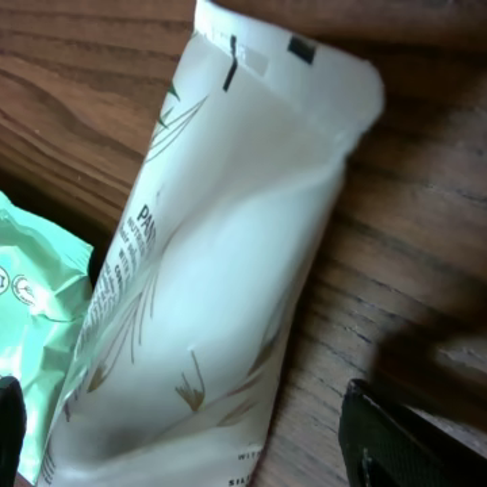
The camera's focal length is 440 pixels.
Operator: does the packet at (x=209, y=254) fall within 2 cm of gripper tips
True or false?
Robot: false
